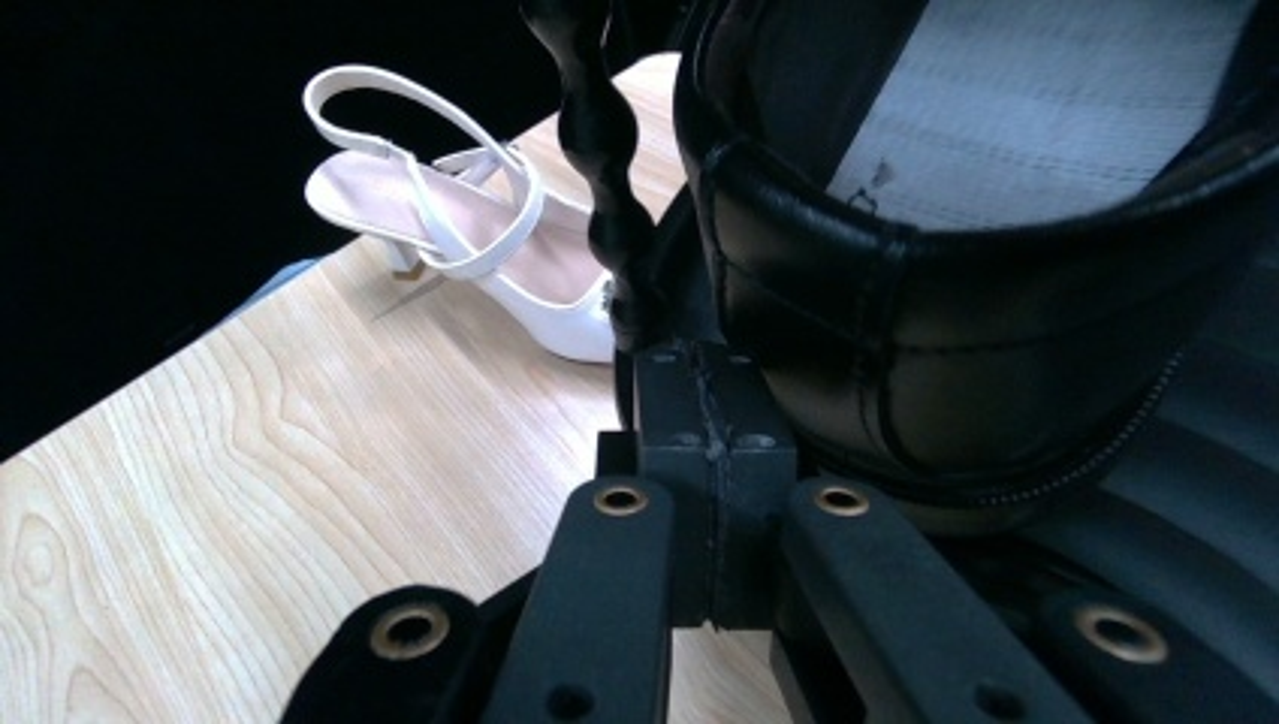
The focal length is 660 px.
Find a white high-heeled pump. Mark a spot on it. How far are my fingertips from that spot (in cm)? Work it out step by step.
Where the fingertips would meet: at (689, 399), depth ≈ 11.2 cm
White high-heeled pump: at (499, 242), depth ≈ 28.1 cm
Forward = object depth − fingertip depth = 28.1 − 11.2 = 16.9 cm
Right of the fingertips ≈ -6.8 cm
Down from the fingertips ≈ -5.7 cm
Distance = √(forward² + right² + down²) = √(16.9² + (-6.8)² + (-5.7)²) = 19.1 cm
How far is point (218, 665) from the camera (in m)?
0.259
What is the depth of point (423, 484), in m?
0.294
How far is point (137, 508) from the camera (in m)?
0.310
